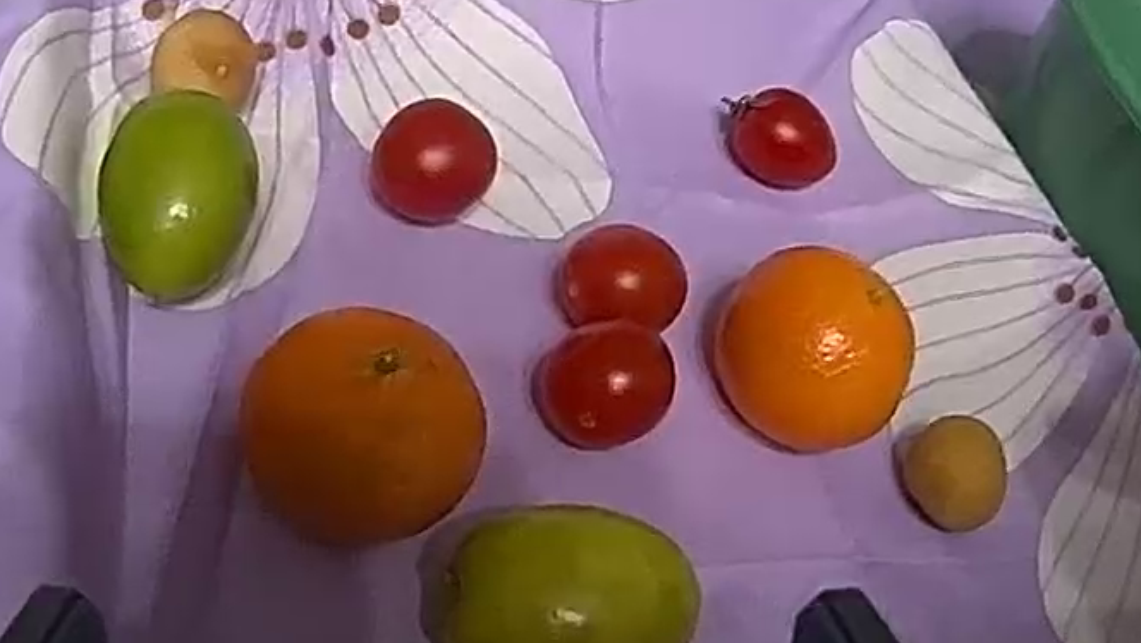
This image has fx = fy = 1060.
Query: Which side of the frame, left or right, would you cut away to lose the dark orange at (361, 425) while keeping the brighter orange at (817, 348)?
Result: Left.
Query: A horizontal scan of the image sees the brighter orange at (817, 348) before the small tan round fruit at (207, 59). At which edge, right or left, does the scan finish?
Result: Left.
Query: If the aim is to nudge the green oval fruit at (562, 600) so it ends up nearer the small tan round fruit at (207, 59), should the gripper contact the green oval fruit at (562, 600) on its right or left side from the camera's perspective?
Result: Right.
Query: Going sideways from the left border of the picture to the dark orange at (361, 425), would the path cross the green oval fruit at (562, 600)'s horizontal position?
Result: No.
